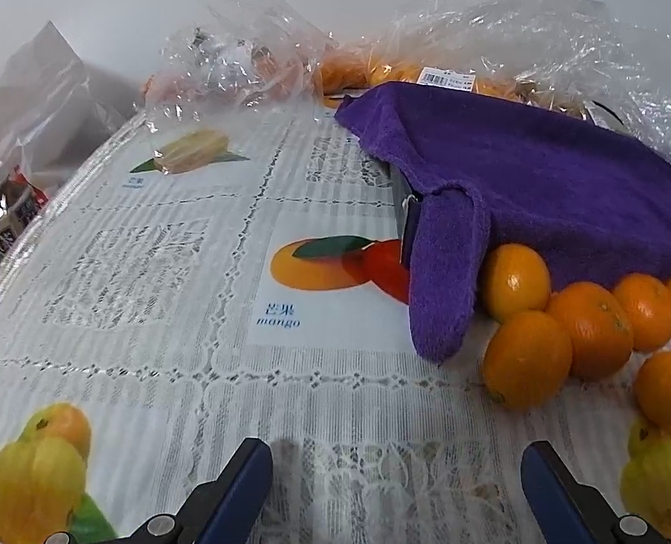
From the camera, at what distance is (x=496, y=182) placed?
9.75 inches

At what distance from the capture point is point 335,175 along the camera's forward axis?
24.7cm

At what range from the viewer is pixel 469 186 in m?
0.145

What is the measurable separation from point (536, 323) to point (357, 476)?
0.260 ft

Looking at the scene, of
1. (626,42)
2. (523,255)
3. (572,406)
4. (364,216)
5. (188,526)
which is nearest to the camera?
(188,526)

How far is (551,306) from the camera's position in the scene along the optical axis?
13.9 centimetres

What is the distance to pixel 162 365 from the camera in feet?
0.461

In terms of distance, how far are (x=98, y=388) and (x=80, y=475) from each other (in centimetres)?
3.7

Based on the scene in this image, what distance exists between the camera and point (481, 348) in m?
0.149

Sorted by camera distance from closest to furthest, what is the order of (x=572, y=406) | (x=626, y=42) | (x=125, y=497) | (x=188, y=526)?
1. (x=188, y=526)
2. (x=125, y=497)
3. (x=572, y=406)
4. (x=626, y=42)

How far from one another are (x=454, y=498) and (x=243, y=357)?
90 mm

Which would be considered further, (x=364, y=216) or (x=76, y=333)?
(x=364, y=216)

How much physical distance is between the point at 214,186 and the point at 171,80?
0.131 m

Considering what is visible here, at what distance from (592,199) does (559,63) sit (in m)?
0.231

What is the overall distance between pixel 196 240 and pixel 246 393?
9.7 centimetres

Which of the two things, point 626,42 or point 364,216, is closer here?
point 364,216

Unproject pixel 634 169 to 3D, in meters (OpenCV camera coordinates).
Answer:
(0.287, -0.118, 0.304)

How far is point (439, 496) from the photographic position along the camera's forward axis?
0.104 meters

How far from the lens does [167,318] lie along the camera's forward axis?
15.7cm

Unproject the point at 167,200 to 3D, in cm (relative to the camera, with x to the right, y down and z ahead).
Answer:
(-10.3, -4.6, 22.7)

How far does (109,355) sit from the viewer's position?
0.472 feet

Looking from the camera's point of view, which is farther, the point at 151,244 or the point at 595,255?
the point at 151,244

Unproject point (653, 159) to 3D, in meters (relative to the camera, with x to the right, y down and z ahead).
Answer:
(0.307, -0.131, 0.293)
